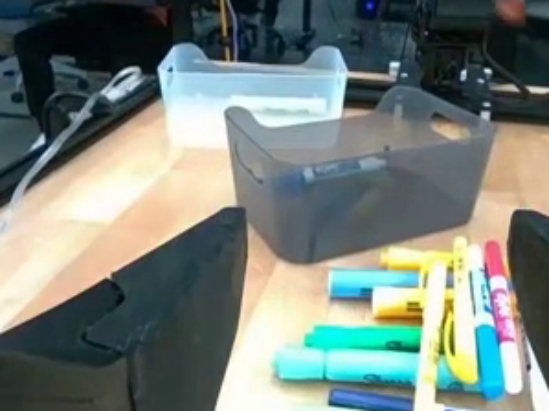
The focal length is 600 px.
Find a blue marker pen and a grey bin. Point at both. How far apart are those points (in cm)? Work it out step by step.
Blue marker pen: pixel (485, 318), depth ≈ 33.5 cm
Grey bin: pixel (342, 197), depth ≈ 41.6 cm
Offset across the image ≈ 9.9 cm
Depth offset = 41.6 − 33.5 = 8.1 cm
Straight-line distance = √(offset across the image² + depth offset²) = √(9.9² + 8.1²) = 12.8 cm
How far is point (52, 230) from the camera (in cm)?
45.4
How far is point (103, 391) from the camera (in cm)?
5.3
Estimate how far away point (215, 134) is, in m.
0.623
